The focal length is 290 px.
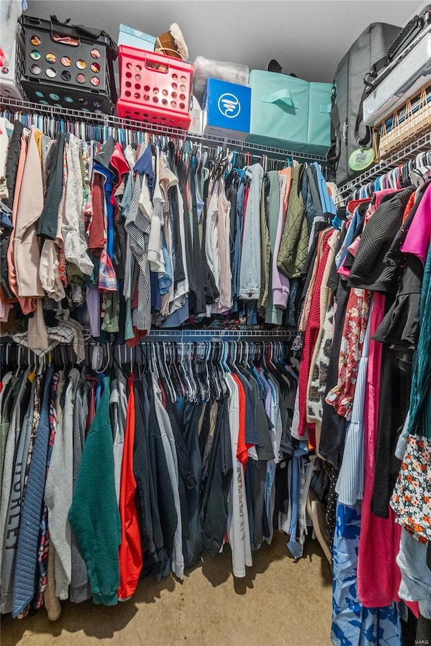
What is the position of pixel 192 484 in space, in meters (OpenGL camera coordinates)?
(-0.11, -0.79, -1.41)

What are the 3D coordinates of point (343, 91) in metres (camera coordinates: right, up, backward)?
(0.68, 1.23, -1.52)

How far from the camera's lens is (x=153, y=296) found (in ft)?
4.17

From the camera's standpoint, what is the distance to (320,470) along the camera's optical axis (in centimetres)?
158

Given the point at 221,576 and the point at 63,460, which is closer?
the point at 63,460

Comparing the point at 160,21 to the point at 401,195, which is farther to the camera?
the point at 160,21

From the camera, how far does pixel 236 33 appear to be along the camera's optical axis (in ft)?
5.20

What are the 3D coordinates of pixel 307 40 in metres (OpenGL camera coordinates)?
(0.52, 1.61, -1.63)

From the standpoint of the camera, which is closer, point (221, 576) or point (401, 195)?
point (401, 195)

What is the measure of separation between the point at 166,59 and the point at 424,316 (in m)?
1.59

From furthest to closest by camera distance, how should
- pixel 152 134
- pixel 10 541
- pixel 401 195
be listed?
pixel 152 134
pixel 10 541
pixel 401 195

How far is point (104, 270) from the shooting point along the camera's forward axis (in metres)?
1.15

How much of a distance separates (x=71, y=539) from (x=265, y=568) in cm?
102

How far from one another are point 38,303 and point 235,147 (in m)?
1.40

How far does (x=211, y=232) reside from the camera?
1410 mm

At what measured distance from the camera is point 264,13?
1.46 m

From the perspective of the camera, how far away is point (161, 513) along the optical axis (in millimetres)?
1342

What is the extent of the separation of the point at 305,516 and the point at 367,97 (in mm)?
2163

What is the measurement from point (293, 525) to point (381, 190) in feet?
5.78

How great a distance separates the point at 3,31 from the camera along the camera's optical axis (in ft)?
3.78

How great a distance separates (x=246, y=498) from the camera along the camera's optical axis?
1.51 meters

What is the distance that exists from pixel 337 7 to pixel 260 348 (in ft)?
5.93

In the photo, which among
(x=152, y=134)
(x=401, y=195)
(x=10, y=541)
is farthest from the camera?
(x=152, y=134)
